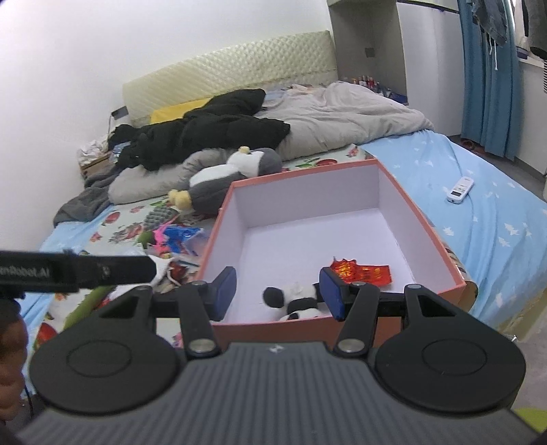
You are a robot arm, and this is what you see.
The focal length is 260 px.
Query: Where along the depth axis is the white remote located at (x=460, y=189), counting from the camera in centimetres?
Result: 50.4 centimeters
Query: Give me the range from the camera to the panda plush located at (x=294, y=300). In centimetres, please.
Result: 32.7 centimeters
Query: Is the spot at (x=396, y=137) in excess of 130 centimeters from the lens? Reply YES or NO.
Result: NO
Query: How far back from the lens is the spot at (x=365, y=210) in centimetres?
Result: 53.4 centimeters
Query: quick check: the spot at (x=160, y=235) or the red packet located at (x=362, y=272) closer to cam?
Result: The red packet located at (x=362, y=272)
Query: I'm checking: the spot at (x=380, y=54) further than 400 centimeters from the camera? Reply YES or NO.
Result: NO
